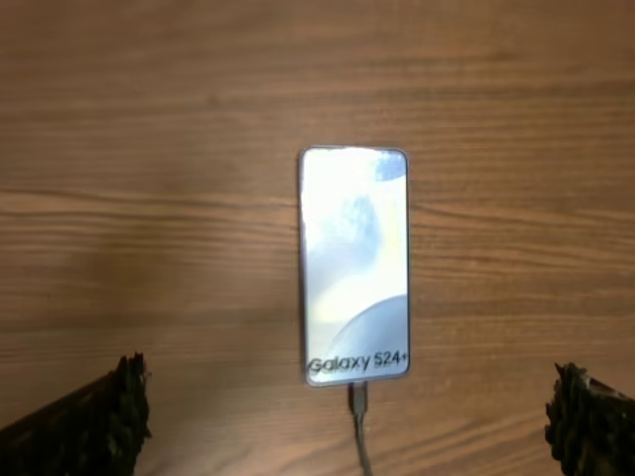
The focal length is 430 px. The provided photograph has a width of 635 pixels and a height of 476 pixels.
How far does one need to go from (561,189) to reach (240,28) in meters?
0.272

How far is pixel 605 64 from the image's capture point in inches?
13.52

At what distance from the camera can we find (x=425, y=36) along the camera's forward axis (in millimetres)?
308

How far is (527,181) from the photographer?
0.327 metres

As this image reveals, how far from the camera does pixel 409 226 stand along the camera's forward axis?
0.305m

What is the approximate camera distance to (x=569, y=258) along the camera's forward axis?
1.107ft

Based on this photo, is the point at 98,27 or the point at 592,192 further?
the point at 592,192

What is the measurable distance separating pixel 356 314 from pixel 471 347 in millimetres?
100

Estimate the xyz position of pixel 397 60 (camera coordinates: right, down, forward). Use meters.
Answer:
(0.058, -0.127, 0.304)

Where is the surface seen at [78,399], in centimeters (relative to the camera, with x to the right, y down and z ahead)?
(-4.2, 2.9, 7.9)

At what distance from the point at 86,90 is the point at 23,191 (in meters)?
0.068

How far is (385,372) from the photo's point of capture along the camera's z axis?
0.964 feet

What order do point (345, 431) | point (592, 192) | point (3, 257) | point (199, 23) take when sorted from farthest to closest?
point (592, 192) > point (345, 431) > point (199, 23) > point (3, 257)

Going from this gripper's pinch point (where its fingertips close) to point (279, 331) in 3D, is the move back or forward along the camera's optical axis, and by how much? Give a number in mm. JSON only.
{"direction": "forward", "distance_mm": 193}

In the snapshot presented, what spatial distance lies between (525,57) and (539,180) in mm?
98

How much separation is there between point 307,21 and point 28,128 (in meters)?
0.181

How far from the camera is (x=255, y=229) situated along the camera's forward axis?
11.17 inches

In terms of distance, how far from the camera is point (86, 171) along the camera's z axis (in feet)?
0.862

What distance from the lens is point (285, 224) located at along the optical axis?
0.944 feet

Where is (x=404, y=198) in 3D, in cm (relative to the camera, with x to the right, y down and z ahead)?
(6.1, -2.7, 29.6)

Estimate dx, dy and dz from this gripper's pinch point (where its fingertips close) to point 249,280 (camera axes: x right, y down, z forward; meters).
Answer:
(-0.051, -0.006, 0.188)

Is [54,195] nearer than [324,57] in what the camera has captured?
Yes

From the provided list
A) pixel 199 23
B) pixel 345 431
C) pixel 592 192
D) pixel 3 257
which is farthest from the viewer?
pixel 592 192

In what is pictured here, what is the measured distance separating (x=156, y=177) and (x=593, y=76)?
35.1 centimetres

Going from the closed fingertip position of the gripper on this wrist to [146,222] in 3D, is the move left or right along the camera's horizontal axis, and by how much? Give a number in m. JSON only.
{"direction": "left", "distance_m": 0.110}

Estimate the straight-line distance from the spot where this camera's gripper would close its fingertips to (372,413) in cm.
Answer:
22.9

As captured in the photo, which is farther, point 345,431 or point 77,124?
point 345,431
